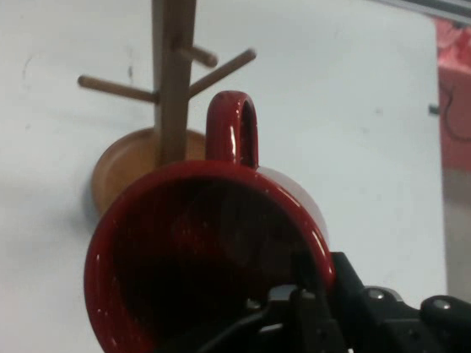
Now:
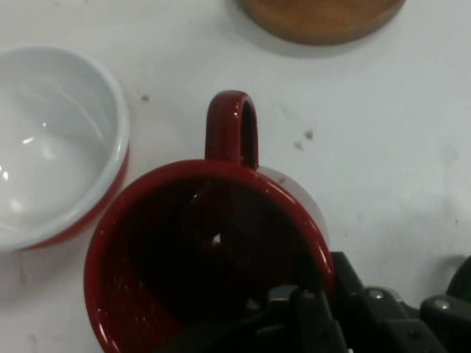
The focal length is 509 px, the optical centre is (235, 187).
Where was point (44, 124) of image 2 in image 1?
out of view
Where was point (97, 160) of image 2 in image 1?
out of view
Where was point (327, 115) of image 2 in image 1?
hidden
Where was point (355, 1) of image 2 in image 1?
hidden
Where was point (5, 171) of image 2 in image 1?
out of view
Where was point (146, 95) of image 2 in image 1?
out of view
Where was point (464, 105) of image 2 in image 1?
hidden
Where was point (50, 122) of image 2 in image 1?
out of view
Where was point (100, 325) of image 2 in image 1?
moved
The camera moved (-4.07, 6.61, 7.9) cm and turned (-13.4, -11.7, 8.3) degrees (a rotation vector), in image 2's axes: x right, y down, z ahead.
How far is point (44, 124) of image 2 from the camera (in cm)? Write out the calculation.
In image 1: out of view, so can't triangulate
Depth ≈ 38.8 cm
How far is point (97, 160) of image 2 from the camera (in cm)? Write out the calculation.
In image 1: out of view, so can't triangulate
Depth ≈ 38.0 cm
